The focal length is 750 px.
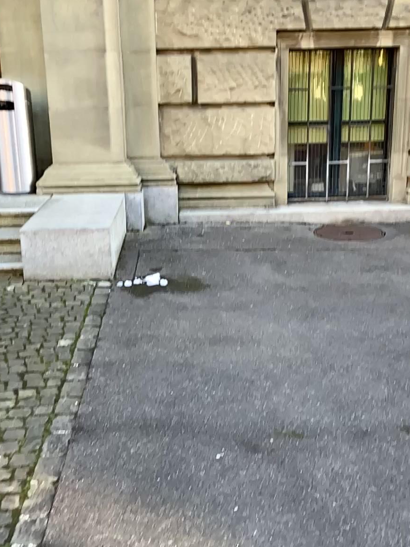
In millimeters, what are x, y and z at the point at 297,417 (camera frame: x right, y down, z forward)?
(433, 671, 3485)

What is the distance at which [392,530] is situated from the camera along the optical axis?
2669 mm

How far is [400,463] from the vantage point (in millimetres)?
3092

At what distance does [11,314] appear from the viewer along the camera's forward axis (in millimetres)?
4737

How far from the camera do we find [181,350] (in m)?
4.23

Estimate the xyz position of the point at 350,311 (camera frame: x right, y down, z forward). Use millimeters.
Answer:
(924, 241, 4724)

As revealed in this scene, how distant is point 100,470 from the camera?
3.07 m

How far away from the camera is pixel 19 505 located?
2.84 meters

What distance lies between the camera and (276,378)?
3.88 meters

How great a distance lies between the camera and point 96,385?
382 cm

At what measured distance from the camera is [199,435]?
11.0ft
